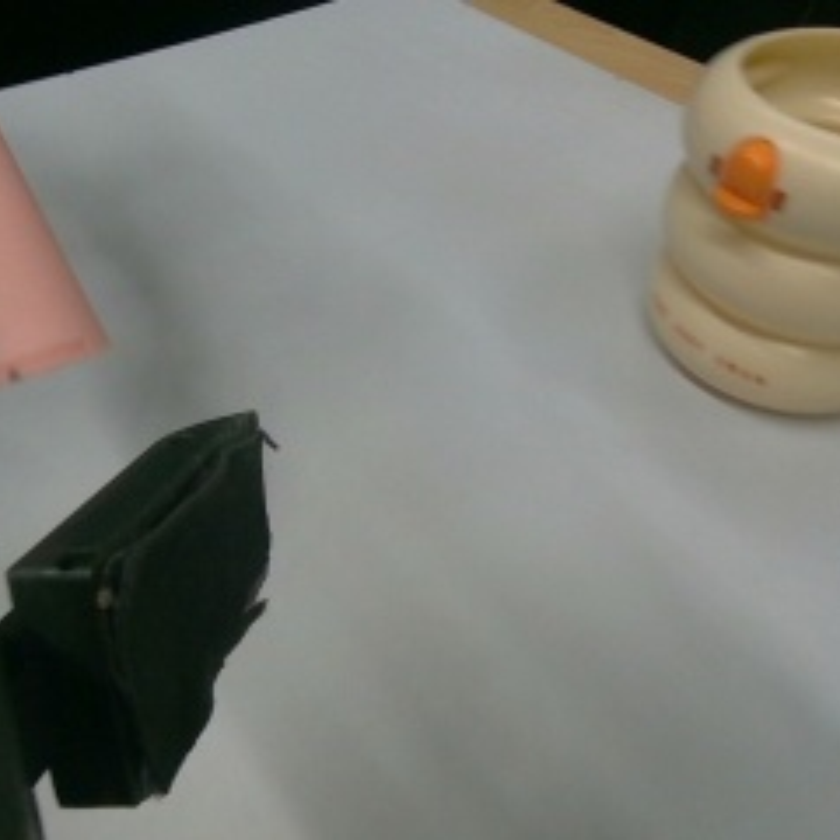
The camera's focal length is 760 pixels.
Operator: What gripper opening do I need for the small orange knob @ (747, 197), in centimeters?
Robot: 1.5 cm.
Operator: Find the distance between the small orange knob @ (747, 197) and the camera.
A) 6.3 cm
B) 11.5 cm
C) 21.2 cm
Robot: C
